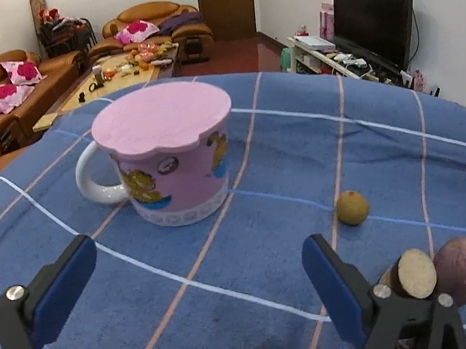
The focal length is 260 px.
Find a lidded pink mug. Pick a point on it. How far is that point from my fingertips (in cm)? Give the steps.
Where the fingertips would meet: pixel (198, 232), depth: about 13.1 cm
Lidded pink mug: pixel (164, 155), depth: about 15.1 cm
Forward = object depth - fingertip depth = 15.1 - 13.1 = 2.0 cm
Right of the fingertips: about -2.0 cm
Down from the fingertips: about -4.0 cm
Straight-line distance = sqrt(forward^2 + right^2 + down^2) = sqrt(2.0^2 + (-2.0)^2 + (-4.0)^2) = 4.9 cm
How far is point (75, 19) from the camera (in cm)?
302.2
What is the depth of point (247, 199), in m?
0.210
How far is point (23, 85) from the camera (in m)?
1.943
